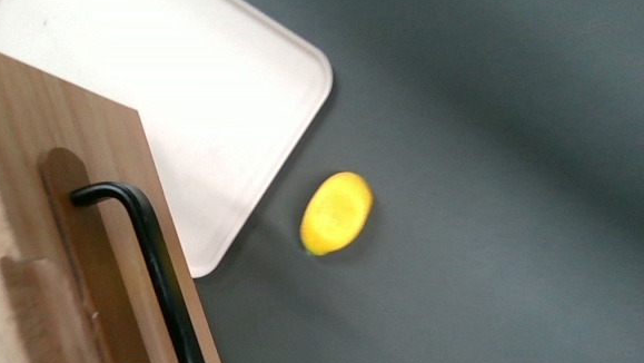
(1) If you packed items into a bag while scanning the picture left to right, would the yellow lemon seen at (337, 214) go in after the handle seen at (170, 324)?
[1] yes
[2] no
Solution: 1
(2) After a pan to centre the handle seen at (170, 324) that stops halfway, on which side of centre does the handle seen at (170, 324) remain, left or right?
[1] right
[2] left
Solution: 2
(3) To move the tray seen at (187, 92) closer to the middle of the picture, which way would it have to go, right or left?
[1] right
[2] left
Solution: 1
